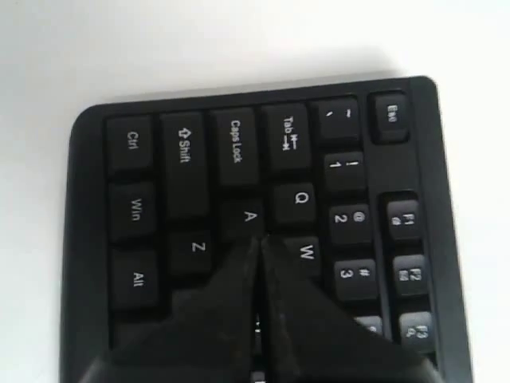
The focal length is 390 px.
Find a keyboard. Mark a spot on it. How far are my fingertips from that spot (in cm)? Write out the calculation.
Where the fingertips would meet: at (259, 285), depth ≈ 12.0 cm
Keyboard: at (333, 169), depth ≈ 14.1 cm
Forward = object depth - fingertip depth = 14.1 - 12.0 = 2.1 cm
Right of the fingertips ≈ 2.7 cm
Down from the fingertips ≈ -3.6 cm
Distance = sqrt(forward^2 + right^2 + down^2) = sqrt(2.1^2 + 2.7^2 + (-3.6)^2) = 5.0 cm
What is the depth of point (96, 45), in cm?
16.2
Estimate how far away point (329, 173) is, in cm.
14.1
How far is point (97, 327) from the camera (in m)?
0.137
